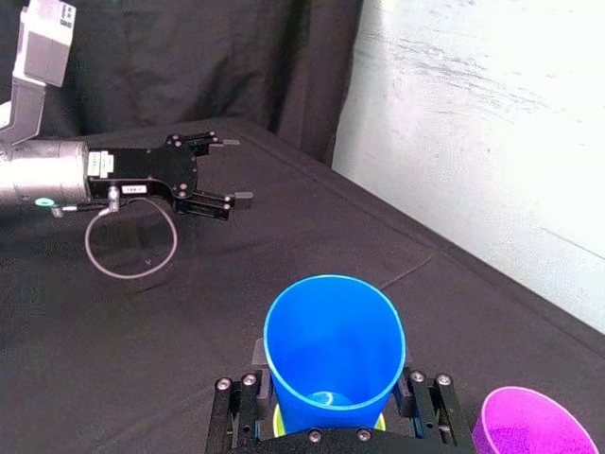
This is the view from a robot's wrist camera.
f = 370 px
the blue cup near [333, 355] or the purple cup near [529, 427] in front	the blue cup
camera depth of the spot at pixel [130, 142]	0.690 m
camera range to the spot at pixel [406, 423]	0.300 m
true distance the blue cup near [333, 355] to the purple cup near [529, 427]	0.159 m
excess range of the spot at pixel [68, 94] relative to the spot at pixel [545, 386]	0.356 m
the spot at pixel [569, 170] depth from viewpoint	0.604 m
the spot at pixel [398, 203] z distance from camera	0.925 m
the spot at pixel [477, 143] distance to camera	0.718 m
